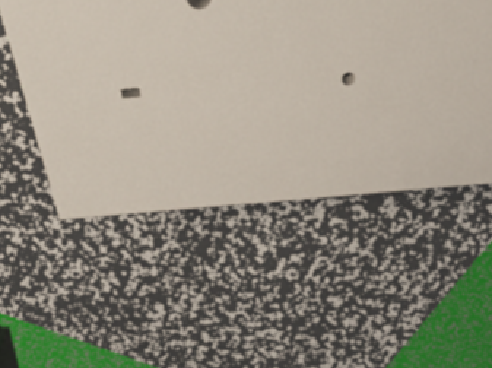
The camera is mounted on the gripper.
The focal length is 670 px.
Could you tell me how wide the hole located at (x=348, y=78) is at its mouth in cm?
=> 0.6 cm
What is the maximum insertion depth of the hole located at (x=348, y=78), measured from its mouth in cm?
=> 0.9 cm
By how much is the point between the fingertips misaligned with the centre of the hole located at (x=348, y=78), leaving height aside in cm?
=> 3.9 cm
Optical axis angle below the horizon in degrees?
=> 60°
